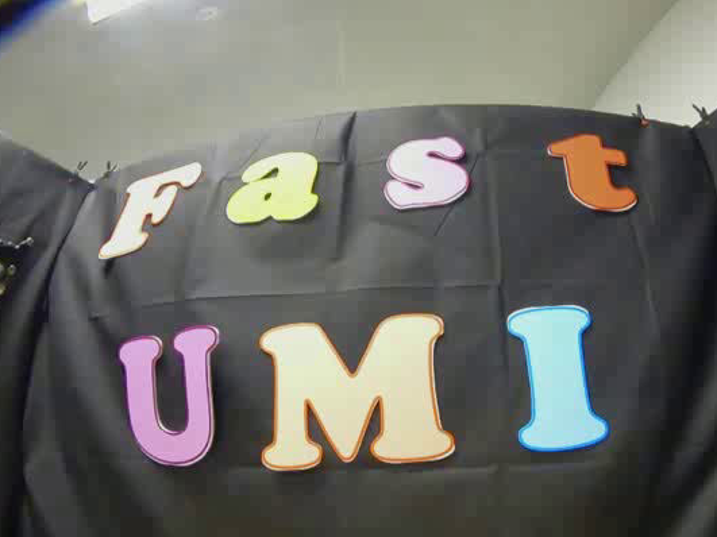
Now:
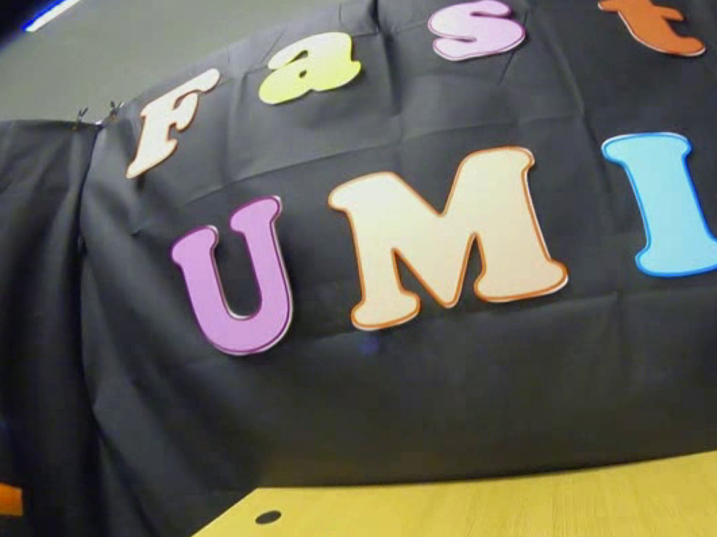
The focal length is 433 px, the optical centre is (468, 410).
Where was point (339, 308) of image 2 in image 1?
[253, 444]
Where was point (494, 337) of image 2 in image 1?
[383, 493]
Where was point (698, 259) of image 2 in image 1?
[576, 436]
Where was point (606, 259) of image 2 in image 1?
[492, 432]
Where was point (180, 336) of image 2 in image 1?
[113, 429]
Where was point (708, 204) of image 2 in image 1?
[594, 380]
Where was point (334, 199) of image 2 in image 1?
[264, 340]
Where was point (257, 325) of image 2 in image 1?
[181, 442]
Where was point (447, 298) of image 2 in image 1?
[346, 454]
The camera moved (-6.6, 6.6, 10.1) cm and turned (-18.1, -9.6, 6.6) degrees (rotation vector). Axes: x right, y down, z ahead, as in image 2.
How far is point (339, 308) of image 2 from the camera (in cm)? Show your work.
In image 1: (253, 444)
Lens distortion: too large to triangulate
Depth by eye ≈ 73.7 cm
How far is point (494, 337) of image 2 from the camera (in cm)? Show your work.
In image 1: (383, 493)
Lens distortion: too large to triangulate
Depth by eye ≈ 71.2 cm
